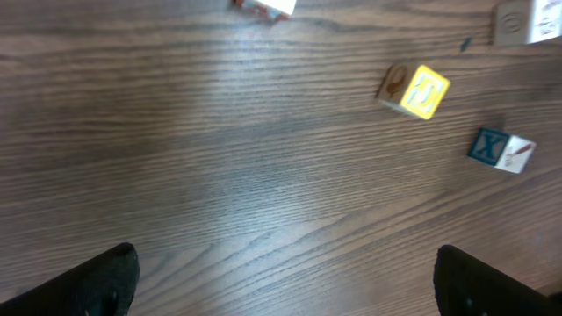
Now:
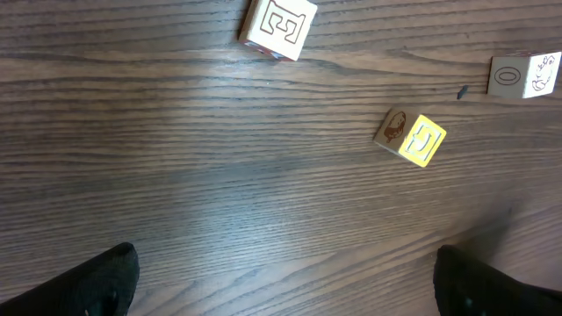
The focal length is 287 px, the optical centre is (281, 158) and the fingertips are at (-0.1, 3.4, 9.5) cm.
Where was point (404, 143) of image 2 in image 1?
[405, 95]
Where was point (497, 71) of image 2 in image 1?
[502, 19]
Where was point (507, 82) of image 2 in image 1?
[512, 28]
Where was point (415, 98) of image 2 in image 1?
[417, 53]
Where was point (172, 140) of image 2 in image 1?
[180, 105]
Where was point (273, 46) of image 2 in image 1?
[268, 2]
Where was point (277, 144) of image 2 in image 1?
[281, 105]
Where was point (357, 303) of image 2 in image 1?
[372, 265]
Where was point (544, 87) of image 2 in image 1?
[554, 29]
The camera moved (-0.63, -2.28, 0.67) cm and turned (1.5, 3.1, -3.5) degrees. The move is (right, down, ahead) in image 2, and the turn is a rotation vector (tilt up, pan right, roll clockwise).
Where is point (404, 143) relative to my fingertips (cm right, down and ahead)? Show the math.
Match in image 1: (405, 95)
Lens distortion: small
Corrected for the turn = (405, 95) rotated by (-1.5, -3.1, 3.5) degrees = (390, 111)
Shift in y = 111 - 143 = -32 px
Pixels from centre = 111 - 158 = -47 px
Depth = (focal length × move down - pixels from centre × move ahead) / shift = (287 × (-2.28) - (-47) × 0.67) / (-32) = (-654.36 - (-31.49)) / (-32) = -622.87 / (-32) = 19.5 cm
Right of the camera = (x - centre x) × depth / focal length = (404 - 281) × 19.5 / 287 = 8.4 cm
Down from the camera = (y - centre y) × depth / focal length = (143 - 158) × 19.5 / 287 = -1.0 cm
Offset = (right, down, depth) - fingertips = (8.4, -1.0, 19.5) - (-0.1, 3.4, 9.5) = (8.5, -4.4, 10.0) cm
Between the fingers? no
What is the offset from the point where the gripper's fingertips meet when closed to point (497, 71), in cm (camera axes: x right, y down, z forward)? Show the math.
Match in image 1: (502, 19)
Lens distortion: small
Corrected for the turn = (502, 19) rotated by (-1.5, -3.1, 3.5) degrees = (483, 46)
Shift in y = 46 - 71 = -25 px
Pixels from centre = 46 - 158 = -112 px
Depth = (focal length × move down - pixels from centre × move ahead) / shift = (287 × (-2.28) - (-112) × 0.67) / (-25) = (-654.36 - (-75.04)) / (-25) = -579.32 / (-25) = 23.2 cm
Right of the camera ≈ 17.7 cm
Down from the camera ≈ -7.2 cm
Offset = (right, down, depth) - fingertips = (17.7, -7.2, 23.2) - (-0.1, 3.4, 9.5) = (17.8, -10.6, 13.7) cm
Between the fingers? no
